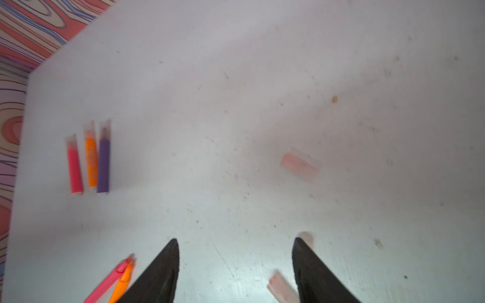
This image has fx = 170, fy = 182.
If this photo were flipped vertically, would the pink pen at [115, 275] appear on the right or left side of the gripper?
left
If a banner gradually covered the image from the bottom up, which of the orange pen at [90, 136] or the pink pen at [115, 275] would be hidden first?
the pink pen
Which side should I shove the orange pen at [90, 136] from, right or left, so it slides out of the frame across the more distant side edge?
left
